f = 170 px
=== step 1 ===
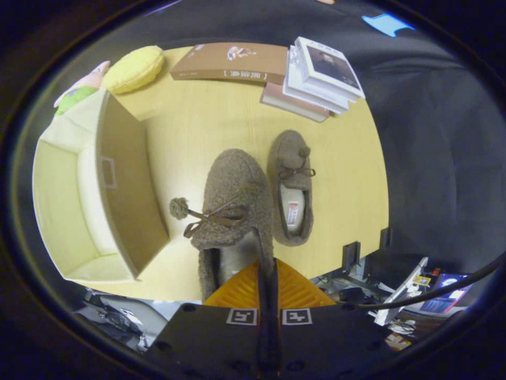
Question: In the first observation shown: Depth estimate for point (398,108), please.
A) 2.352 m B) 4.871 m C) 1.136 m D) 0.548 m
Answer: D

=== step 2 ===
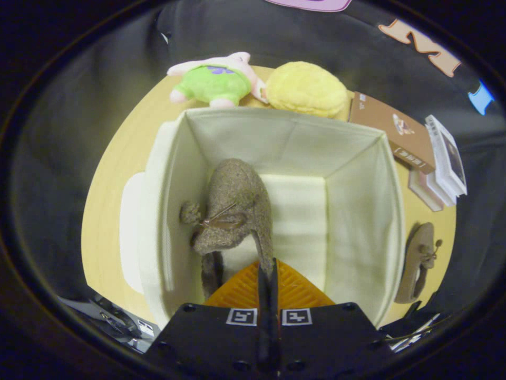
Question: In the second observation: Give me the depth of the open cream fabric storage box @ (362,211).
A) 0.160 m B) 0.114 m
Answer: A

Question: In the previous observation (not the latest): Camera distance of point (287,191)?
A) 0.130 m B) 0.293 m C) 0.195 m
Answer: B

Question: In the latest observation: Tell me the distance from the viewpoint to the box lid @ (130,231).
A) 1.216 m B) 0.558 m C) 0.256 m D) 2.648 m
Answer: C

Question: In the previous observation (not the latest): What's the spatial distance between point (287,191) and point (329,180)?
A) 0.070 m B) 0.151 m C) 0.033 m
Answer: B

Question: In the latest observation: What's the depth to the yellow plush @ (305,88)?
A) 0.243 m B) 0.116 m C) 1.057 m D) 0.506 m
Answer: A

